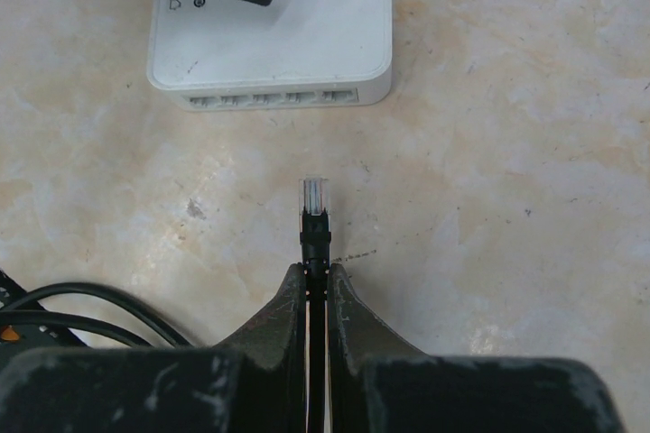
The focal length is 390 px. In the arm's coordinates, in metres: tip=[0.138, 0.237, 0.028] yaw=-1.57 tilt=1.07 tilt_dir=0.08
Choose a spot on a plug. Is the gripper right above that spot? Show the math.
Plug: at (314, 198)
Spot straight below the gripper: (327, 275)
Error right in the picture: about -0.001 m
Error up in the picture: about 0.027 m
Picture right, in the arm's axes = (cos(yaw), sin(yaw)) = (cos(-1.57), sin(-1.57)) = (0.001, -1.000)
Picture up, in the arm's axes = (-sin(yaw), cos(yaw)) = (1.000, 0.001)
Move = error right * picture right + error up * picture up = -0.001 * (0.001, -1.000) + 0.027 * (1.000, 0.001) = (0.027, 0.001) m
New position = tip + move = (0.138, 0.237) + (0.027, 0.001) = (0.165, 0.238) m
Distance to move = sqrt(0.027^2 + 0.001^2) = 0.027 m
Lined up (within 0.02 m)? 0.027 >= 0.02, so no
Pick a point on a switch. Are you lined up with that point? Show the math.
Switch: at (269, 46)
Spot straight below the gripper: (327, 275)
Error right in the picture: about -0.020 m
Error up in the picture: about 0.090 m
Picture right, in the arm's axes = (cos(yaw), sin(yaw)) = (cos(-1.57), sin(-1.57)) = (0.001, -1.000)
Picture up, in the arm's axes = (-sin(yaw), cos(yaw)) = (1.000, 0.001)
Move = error right * picture right + error up * picture up = -0.020 * (0.001, -1.000) + 0.090 * (1.000, 0.001) = (0.090, 0.020) m
New position = tip + move = (0.138, 0.237) + (0.090, 0.020) = (0.228, 0.257) m
Distance to move = sqrt(0.090^2 + 0.020^2) = 0.092 m
Lined up (within 0.02 m)? 0.092 >= 0.02, so no
